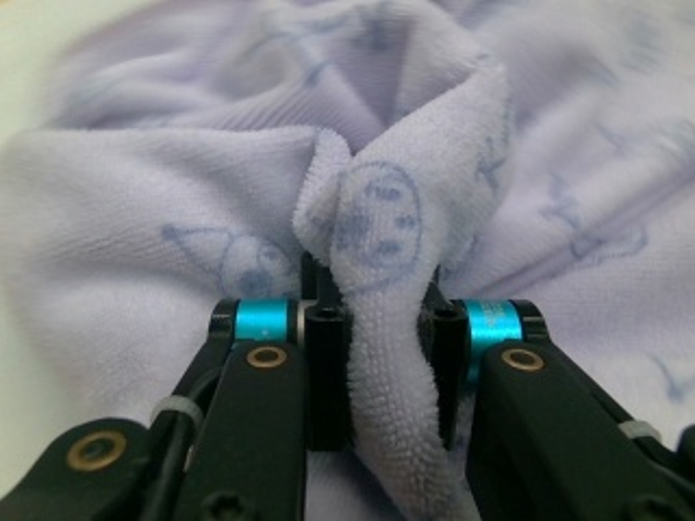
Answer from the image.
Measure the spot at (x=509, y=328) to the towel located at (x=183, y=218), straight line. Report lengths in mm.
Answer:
74 mm
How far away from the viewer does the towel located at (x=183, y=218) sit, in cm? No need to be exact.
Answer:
11 cm
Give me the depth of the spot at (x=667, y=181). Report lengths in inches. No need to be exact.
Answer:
5 in
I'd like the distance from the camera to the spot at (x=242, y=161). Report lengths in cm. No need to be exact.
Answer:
12 cm
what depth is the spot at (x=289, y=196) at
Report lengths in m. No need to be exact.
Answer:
0.11 m
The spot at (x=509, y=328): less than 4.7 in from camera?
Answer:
yes
